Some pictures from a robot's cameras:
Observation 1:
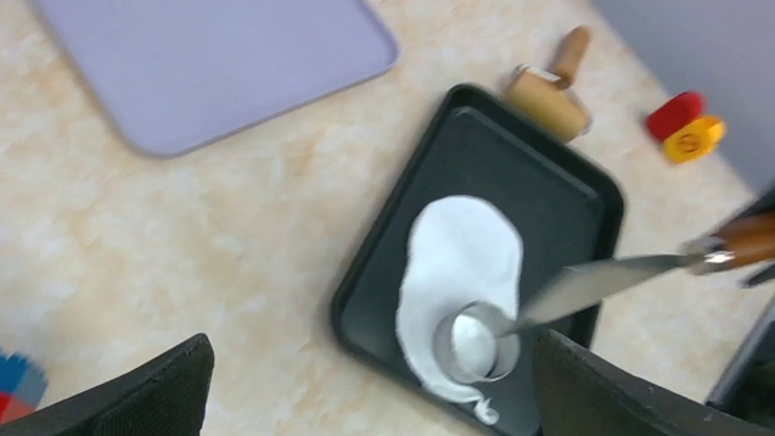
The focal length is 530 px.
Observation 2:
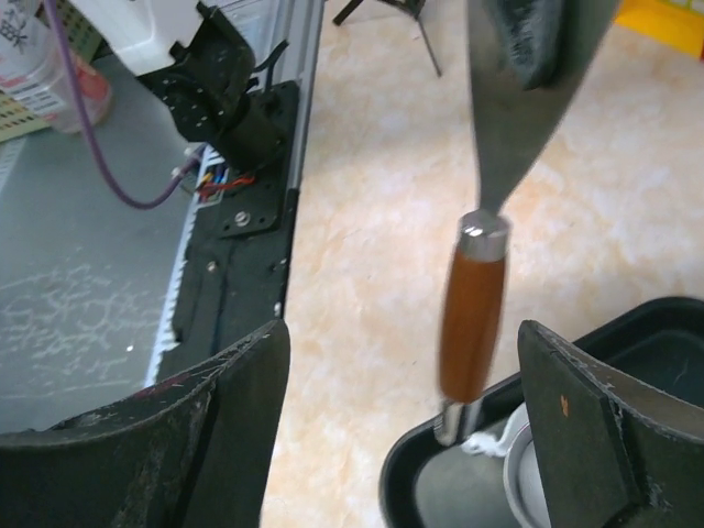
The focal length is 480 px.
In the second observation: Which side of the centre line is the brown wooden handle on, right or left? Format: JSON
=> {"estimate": "right"}
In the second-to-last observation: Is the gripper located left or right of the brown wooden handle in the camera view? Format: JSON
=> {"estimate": "left"}
